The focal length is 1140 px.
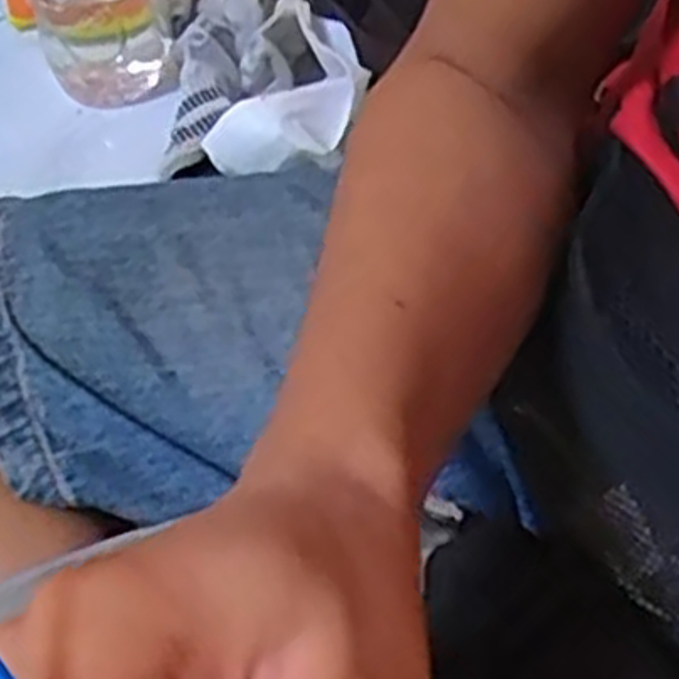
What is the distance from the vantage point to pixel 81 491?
44.6 cm

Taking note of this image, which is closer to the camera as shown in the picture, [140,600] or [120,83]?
[140,600]

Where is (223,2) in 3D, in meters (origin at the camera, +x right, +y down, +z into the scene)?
(-0.075, -0.220, 0.729)

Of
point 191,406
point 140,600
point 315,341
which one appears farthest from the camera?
point 191,406

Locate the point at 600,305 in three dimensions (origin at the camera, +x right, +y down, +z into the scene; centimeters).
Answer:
(8.4, -1.1, 37.7)

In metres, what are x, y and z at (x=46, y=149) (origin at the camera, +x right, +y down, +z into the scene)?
(-0.195, -0.127, 0.741)

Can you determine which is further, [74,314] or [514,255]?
[74,314]

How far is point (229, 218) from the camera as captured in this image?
1.624 feet

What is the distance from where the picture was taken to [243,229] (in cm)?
49.1

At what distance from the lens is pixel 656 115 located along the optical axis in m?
0.408

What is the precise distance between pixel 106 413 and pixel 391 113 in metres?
0.165

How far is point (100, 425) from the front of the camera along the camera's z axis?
456 mm

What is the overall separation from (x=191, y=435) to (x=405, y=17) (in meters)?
0.400

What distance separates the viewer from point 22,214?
48.9 centimetres

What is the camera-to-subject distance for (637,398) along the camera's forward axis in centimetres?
35.8

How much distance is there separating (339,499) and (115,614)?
0.065 metres

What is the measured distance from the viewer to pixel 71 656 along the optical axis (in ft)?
0.570

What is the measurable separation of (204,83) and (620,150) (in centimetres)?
35.0

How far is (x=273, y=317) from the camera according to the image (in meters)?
0.471

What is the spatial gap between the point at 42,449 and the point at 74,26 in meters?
0.431

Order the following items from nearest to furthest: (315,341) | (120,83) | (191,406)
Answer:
(315,341) < (191,406) < (120,83)

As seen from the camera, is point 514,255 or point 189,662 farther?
point 514,255

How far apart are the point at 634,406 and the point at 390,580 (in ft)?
0.518
